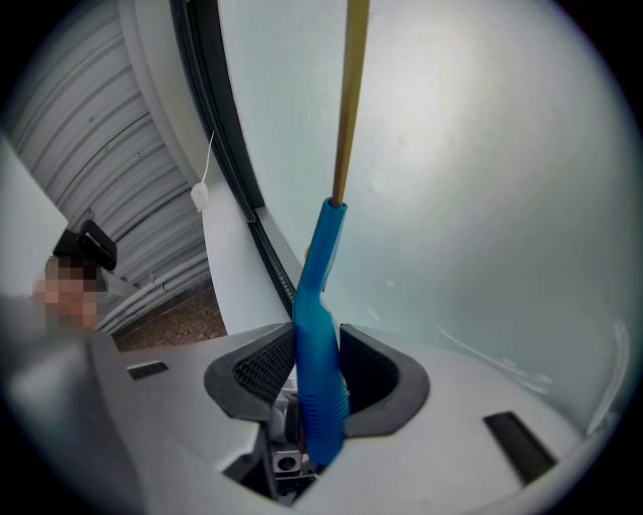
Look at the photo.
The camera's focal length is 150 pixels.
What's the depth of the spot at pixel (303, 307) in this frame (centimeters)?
10.3
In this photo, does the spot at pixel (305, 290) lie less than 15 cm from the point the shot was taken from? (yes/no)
yes
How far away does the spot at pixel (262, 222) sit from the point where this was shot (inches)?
23.3
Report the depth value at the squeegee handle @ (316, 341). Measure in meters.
0.095
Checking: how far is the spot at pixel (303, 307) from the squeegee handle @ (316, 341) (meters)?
0.025
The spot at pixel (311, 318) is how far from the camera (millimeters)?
100
